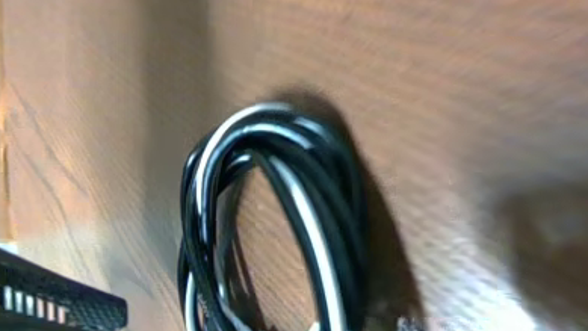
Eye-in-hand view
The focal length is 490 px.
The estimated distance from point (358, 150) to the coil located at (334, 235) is 1.0 inches.
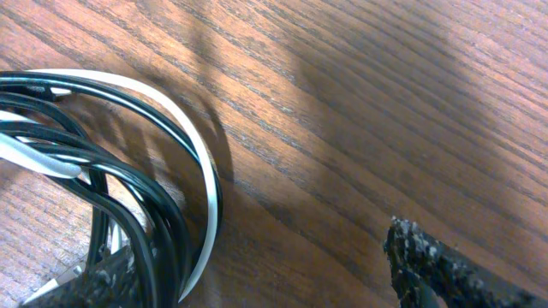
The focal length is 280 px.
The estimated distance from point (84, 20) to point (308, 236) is 4.9 inches.
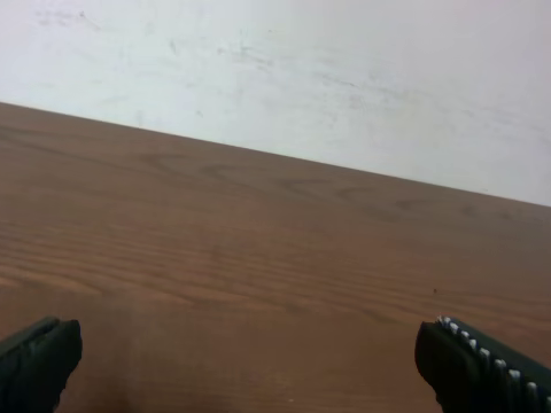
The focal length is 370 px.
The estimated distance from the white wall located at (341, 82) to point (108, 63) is 13.3 inches.
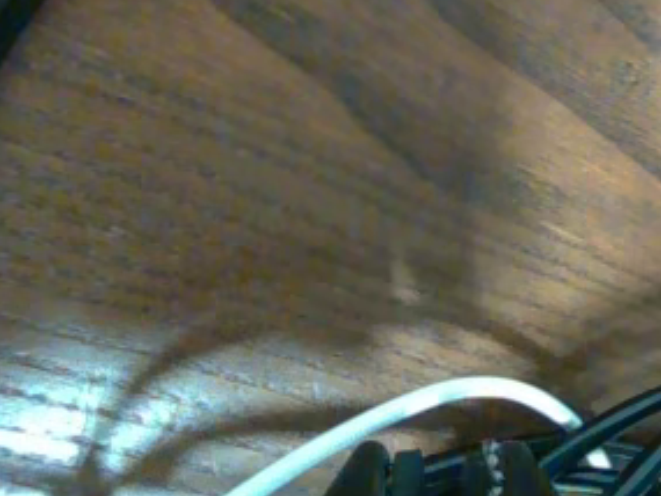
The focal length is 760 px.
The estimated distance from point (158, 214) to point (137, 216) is 0.1 inches.
